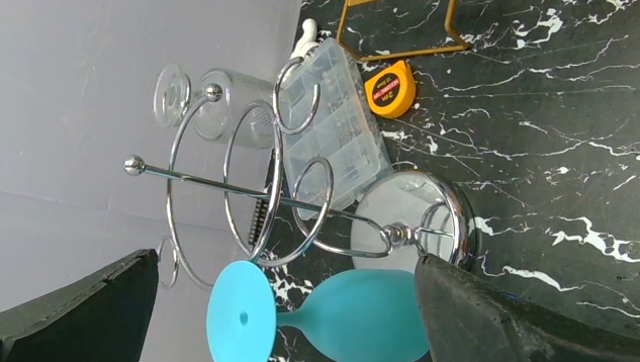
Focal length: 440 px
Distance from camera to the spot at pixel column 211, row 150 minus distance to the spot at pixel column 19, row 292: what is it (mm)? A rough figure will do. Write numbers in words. one hundred forty-six millimetres
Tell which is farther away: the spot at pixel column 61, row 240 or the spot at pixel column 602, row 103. the spot at pixel column 61, row 240
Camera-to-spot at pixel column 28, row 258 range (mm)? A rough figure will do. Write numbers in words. four hundred eighty-two millimetres
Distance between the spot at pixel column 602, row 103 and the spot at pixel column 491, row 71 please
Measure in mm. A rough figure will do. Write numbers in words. one hundred seven millimetres
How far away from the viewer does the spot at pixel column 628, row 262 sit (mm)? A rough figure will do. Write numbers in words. three hundred thirty-eight millimetres
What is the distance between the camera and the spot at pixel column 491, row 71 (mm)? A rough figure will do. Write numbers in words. four hundred forty-eight millimetres
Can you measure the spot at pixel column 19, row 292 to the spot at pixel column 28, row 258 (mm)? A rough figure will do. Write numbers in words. forty-two millimetres
